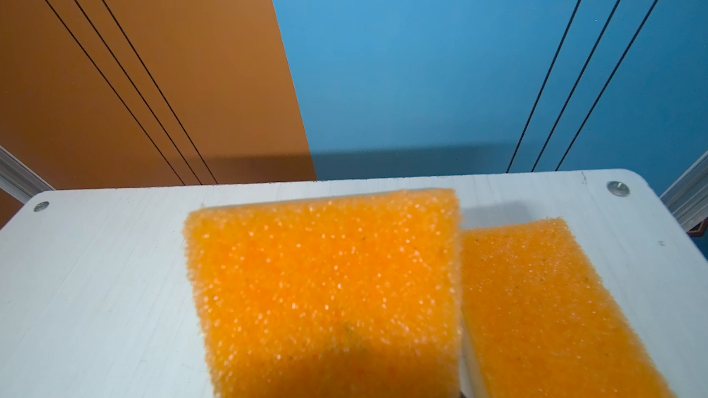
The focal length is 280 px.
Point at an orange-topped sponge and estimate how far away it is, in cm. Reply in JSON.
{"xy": [324, 283], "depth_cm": 6.7}
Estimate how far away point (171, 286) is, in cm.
18.6
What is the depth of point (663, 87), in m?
0.338
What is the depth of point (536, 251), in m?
0.147
